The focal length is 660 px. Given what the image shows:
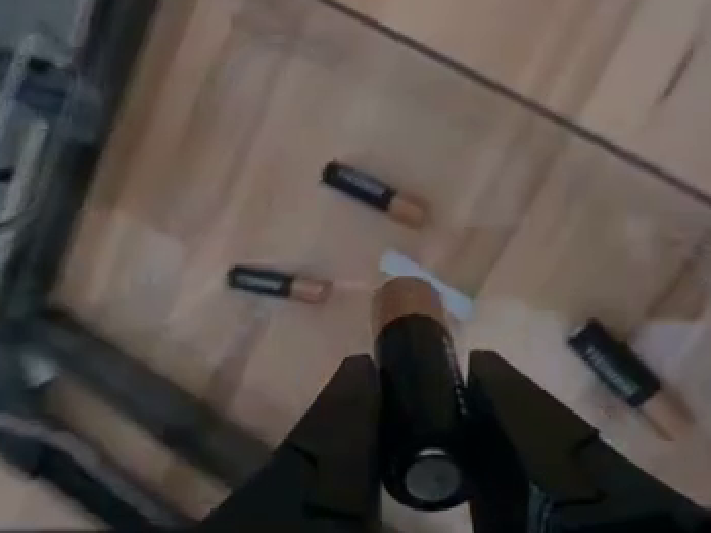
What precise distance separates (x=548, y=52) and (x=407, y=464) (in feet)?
0.64

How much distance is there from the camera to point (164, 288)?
295mm

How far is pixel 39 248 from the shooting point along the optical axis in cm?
29.8

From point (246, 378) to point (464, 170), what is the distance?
5.06 inches

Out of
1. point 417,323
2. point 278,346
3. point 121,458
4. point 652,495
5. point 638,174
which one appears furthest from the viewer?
point 121,458

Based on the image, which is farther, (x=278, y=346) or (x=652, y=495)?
(x=278, y=346)

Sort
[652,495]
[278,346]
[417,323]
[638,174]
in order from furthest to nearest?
1. [278,346]
2. [638,174]
3. [417,323]
4. [652,495]

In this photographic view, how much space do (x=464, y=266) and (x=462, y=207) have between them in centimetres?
2.3

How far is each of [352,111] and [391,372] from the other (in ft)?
0.59

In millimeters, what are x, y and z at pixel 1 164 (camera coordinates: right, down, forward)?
(-151, -43, 276)

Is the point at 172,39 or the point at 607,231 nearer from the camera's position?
the point at 607,231

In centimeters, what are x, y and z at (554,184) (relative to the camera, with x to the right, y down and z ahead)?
(7.2, -3.0, 24.3)

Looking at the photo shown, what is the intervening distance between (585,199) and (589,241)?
16mm

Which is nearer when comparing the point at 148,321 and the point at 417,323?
the point at 417,323

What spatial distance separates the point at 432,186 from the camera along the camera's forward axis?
0.26 m

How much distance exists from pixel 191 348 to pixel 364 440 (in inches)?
9.18

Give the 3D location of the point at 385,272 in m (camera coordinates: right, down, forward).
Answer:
(0.011, 0.002, 0.264)

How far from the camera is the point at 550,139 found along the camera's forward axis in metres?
0.24

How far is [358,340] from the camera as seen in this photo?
27.1cm

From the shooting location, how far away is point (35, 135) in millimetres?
271

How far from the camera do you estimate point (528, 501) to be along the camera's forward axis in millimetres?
63

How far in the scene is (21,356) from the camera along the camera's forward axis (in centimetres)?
29.9

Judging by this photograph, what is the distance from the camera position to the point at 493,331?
0.25m
